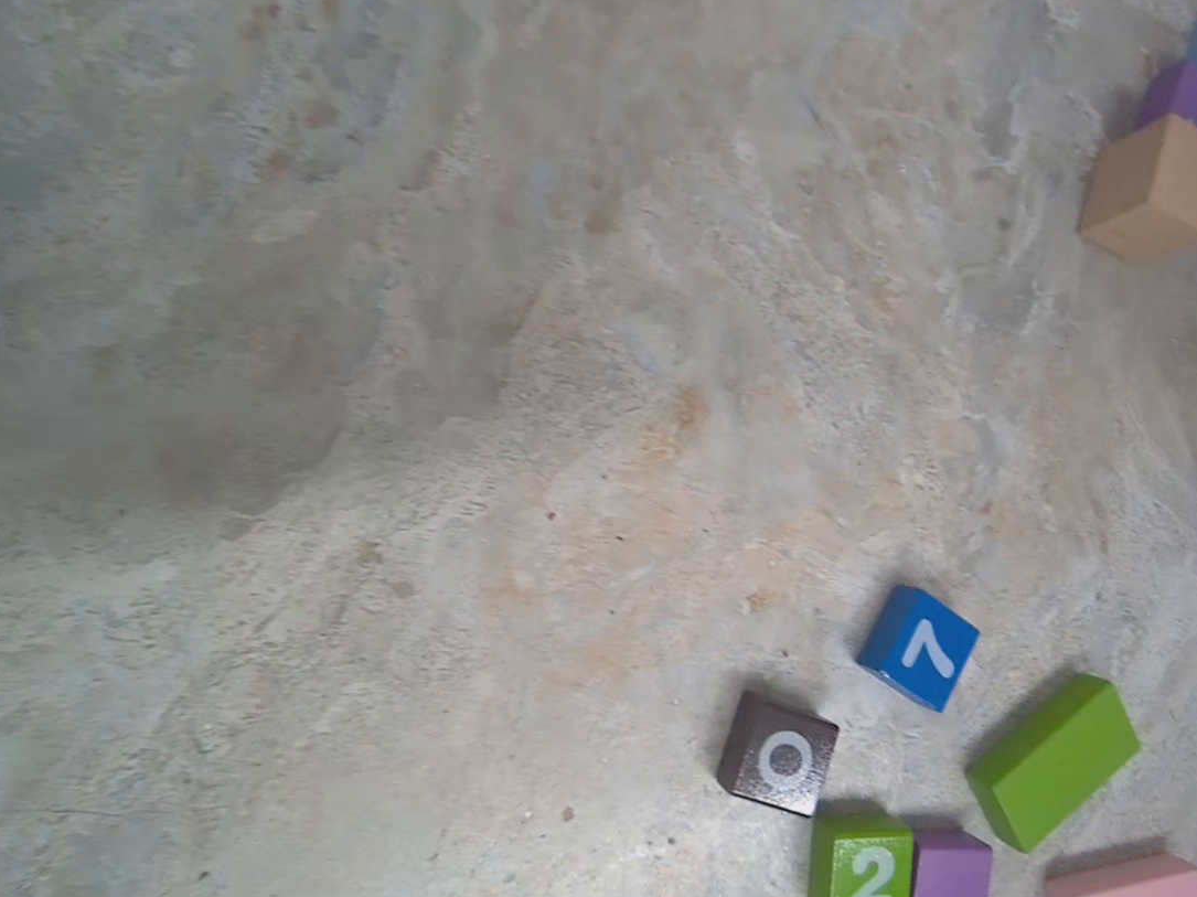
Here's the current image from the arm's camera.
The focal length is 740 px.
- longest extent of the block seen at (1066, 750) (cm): 6
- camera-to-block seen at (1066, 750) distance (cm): 26
